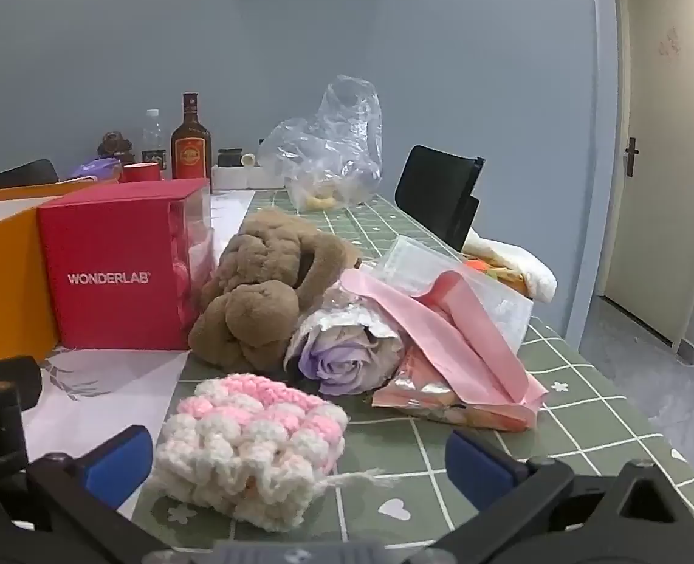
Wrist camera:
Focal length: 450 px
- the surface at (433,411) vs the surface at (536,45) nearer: the surface at (433,411)
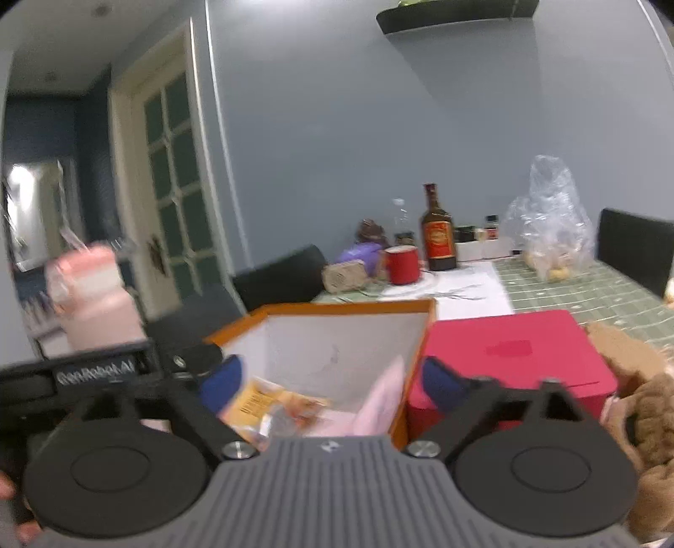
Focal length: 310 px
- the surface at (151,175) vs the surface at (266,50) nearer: the surface at (266,50)
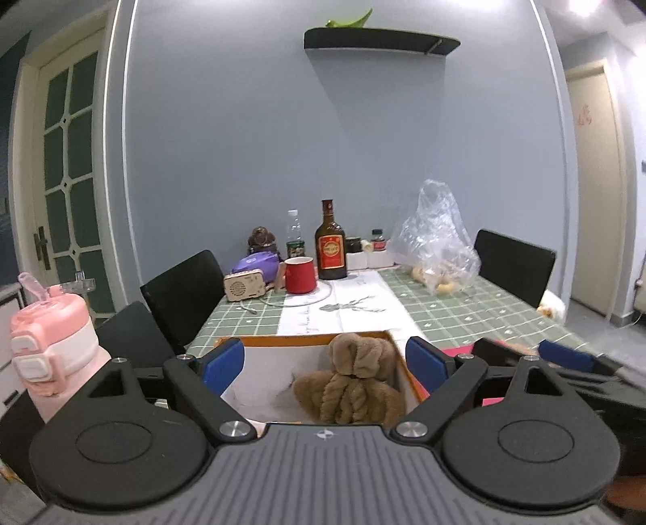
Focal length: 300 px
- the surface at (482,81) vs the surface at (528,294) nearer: the surface at (528,294)
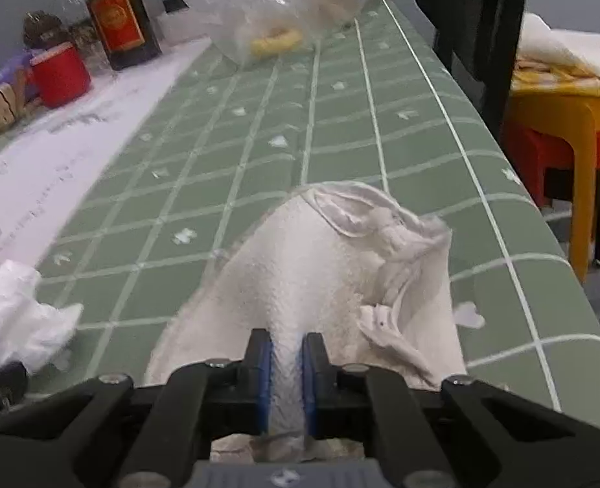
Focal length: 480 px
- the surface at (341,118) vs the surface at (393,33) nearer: the surface at (341,118)
